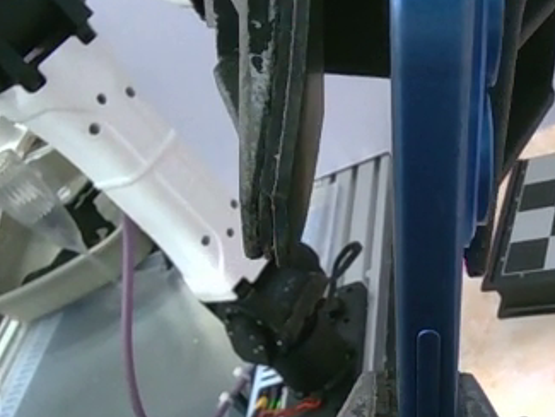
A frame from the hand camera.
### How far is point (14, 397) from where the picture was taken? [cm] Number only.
94.2

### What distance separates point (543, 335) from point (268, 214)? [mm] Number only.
493

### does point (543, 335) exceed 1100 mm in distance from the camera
No

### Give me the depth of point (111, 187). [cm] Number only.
52.2

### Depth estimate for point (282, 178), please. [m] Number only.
0.113

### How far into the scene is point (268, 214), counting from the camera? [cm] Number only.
11.3

